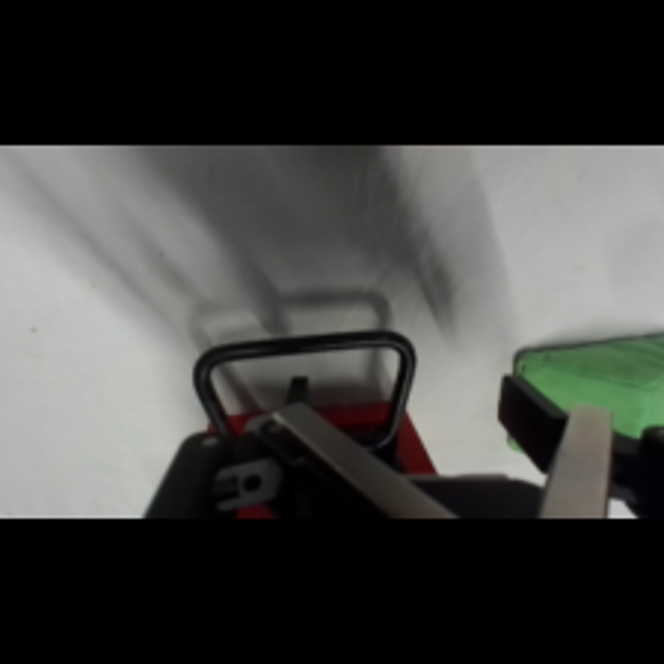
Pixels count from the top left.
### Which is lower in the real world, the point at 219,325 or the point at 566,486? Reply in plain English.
It's the point at 219,325.

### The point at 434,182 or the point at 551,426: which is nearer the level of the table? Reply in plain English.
It's the point at 434,182.

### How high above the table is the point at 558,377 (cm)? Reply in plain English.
It's 2.0 centimeters up.

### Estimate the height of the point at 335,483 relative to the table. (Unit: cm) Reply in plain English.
It's 11.3 centimeters up.

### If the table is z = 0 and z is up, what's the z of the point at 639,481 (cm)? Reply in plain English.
Its height is 11.2 centimeters.

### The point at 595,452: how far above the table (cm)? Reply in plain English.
It's 11.4 centimeters up.

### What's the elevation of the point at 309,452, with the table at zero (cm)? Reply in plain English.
Its height is 10.3 centimeters.

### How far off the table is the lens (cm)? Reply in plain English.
The camera is at 16.9 centimeters.

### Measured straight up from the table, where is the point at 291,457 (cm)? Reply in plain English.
It's 10.0 centimeters up.

